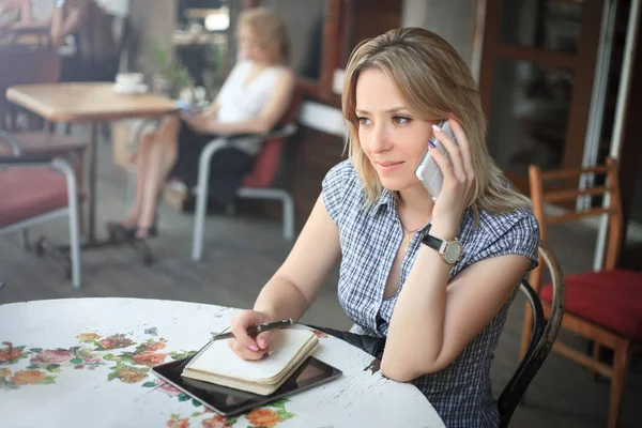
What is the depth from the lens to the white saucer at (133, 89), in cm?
353.7
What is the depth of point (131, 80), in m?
3.512
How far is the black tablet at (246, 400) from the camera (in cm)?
110.4
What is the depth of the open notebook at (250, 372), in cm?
113.6
